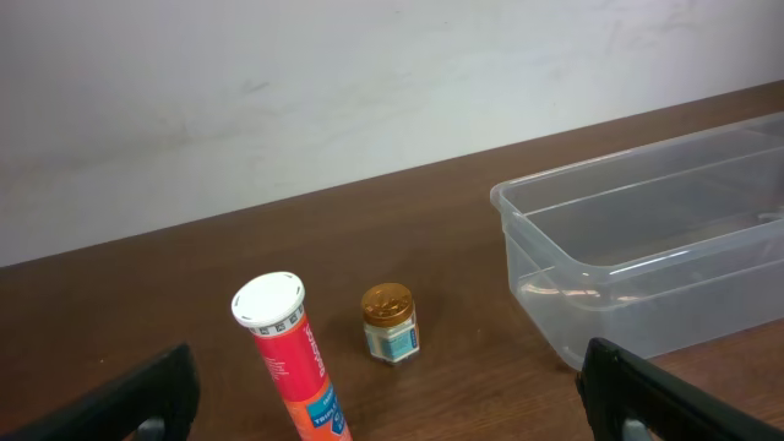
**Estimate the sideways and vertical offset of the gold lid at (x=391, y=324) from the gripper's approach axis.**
0.1 centimetres left and 12.0 centimetres down

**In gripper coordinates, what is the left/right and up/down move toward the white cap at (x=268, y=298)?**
5.5 centimetres left and 3.7 centimetres down

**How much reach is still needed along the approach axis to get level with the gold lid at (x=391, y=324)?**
about 15.3 centimetres

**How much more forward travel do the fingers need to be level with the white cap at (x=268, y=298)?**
about 7.3 centimetres

